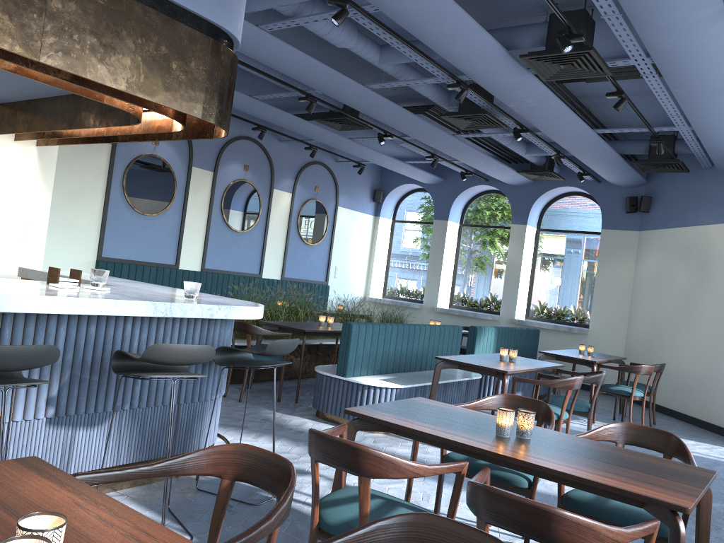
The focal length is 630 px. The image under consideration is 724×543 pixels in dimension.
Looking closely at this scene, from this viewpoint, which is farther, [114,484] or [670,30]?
[670,30]

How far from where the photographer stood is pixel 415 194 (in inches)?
519

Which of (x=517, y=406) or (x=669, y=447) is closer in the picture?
(x=669, y=447)

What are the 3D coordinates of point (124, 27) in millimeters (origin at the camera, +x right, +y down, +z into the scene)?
(-1274, -1308, 3358)

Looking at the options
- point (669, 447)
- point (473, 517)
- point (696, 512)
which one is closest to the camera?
point (696, 512)

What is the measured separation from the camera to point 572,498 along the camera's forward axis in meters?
2.97

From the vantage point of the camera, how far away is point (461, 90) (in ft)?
20.8

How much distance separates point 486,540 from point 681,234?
8.76m

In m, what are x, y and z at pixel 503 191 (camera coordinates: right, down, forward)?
(2.59, -1.47, 11.50)

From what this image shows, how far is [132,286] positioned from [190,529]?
1.85m

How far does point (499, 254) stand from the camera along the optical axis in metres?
12.0

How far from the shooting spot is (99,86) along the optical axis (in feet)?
11.4

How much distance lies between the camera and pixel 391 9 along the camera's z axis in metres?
4.70

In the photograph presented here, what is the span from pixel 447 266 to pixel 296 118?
483cm

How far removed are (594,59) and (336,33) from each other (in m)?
2.29

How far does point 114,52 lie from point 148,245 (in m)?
5.78

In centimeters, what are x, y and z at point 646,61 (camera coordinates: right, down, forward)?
(240, -177, 529)

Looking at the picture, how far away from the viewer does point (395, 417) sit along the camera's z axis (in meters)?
2.85

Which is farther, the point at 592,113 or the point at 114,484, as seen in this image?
the point at 592,113

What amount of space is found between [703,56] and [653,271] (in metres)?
5.35

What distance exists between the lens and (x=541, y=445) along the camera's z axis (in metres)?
2.66

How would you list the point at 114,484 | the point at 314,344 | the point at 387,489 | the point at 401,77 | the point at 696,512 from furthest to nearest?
the point at 314,344, the point at 401,77, the point at 387,489, the point at 114,484, the point at 696,512

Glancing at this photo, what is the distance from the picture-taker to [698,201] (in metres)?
8.76
